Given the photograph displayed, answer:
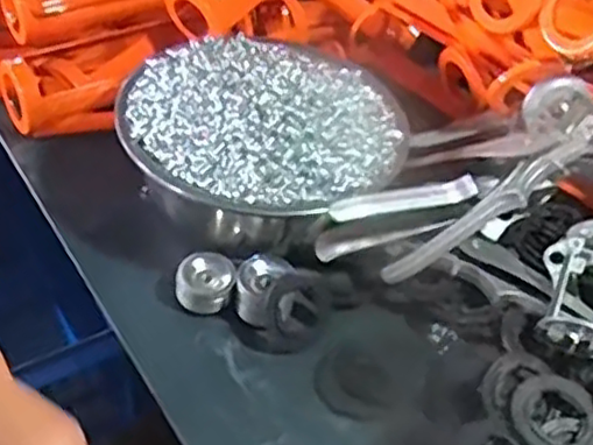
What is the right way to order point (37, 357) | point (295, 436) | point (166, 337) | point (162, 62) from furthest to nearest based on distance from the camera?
point (37, 357)
point (162, 62)
point (166, 337)
point (295, 436)

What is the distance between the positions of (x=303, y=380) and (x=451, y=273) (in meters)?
0.118

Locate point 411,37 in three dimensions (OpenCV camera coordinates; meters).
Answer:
(0.099, -0.158, 0.663)

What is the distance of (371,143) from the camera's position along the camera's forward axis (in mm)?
476

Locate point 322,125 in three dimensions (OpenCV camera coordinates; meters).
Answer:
(0.016, -0.061, 0.483)

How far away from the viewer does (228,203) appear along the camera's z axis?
435 millimetres

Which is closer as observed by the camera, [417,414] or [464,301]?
[417,414]

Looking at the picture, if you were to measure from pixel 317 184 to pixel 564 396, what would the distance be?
178mm

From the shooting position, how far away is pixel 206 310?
46.1 cm

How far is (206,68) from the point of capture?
1.672ft

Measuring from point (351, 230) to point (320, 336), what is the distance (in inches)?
2.73

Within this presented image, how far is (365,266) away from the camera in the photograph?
0.502 meters

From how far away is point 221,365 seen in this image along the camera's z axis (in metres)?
0.445

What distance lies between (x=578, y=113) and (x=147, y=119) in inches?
10.99

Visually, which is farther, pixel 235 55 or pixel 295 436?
pixel 235 55

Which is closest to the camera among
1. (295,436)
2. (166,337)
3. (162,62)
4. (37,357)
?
(295,436)

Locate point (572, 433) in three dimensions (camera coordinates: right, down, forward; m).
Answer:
(0.143, 0.110, 0.406)

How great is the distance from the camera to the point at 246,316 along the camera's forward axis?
0.461 meters

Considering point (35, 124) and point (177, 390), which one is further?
point (35, 124)

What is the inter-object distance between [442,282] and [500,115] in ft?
0.419

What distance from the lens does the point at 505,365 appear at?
423 mm

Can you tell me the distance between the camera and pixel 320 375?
448 millimetres

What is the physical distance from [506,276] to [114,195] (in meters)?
0.268
